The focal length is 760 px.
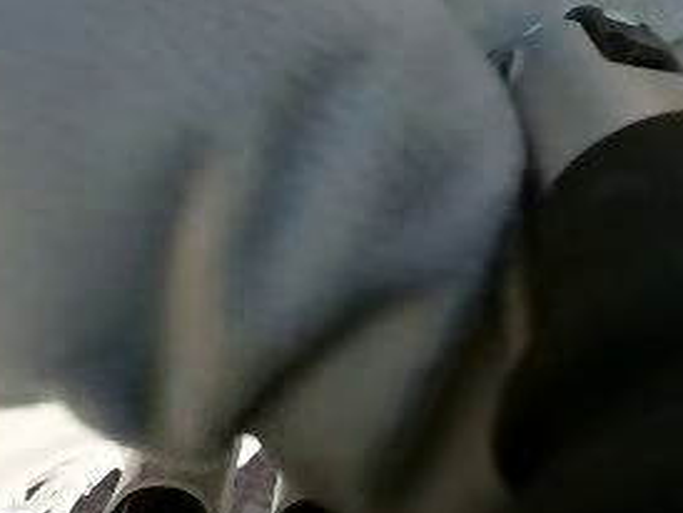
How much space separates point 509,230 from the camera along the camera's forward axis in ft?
0.223

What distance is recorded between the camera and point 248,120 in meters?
0.065

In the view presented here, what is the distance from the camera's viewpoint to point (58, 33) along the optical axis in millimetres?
63

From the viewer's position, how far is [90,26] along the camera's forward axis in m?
0.063

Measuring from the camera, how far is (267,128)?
2.58 inches

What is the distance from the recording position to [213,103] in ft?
0.214
